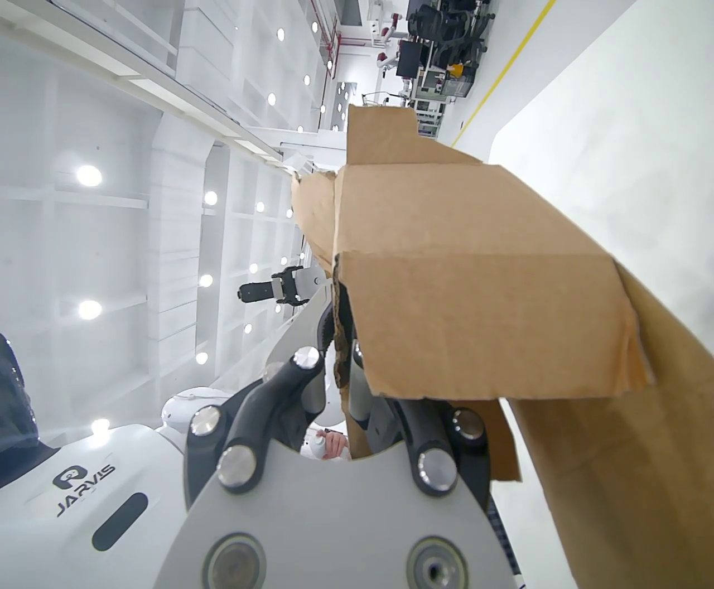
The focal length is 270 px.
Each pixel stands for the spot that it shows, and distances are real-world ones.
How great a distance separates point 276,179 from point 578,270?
6.89 metres

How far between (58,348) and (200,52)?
4.44 metres

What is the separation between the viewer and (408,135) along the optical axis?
0.12 metres

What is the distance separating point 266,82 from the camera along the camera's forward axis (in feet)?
16.26

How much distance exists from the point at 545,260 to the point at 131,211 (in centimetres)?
500.5

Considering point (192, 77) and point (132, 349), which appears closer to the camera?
point (192, 77)

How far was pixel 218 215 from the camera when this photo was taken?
490.7 cm

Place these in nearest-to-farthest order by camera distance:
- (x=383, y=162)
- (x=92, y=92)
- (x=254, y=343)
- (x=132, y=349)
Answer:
(x=383, y=162) < (x=92, y=92) < (x=132, y=349) < (x=254, y=343)

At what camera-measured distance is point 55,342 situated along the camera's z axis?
3102mm

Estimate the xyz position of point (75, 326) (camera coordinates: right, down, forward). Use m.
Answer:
(-3.507, 0.532, 3.292)

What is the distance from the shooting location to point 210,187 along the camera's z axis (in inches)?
191.60

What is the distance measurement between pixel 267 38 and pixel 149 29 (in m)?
2.57

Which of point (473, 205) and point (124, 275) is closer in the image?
point (473, 205)

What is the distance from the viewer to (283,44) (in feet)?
16.56

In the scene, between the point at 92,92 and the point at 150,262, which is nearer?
the point at 92,92

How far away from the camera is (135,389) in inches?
156.71

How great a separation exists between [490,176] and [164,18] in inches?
198.83

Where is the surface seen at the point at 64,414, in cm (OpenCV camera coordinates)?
(-366.8, 169.1, 322.3)

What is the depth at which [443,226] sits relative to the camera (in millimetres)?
80

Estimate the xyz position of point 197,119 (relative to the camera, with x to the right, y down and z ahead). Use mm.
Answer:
(-2266, -2538, 3942)

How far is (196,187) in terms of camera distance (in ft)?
14.50

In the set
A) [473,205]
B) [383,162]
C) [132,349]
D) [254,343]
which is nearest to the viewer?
[473,205]

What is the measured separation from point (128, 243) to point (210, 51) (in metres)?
3.10
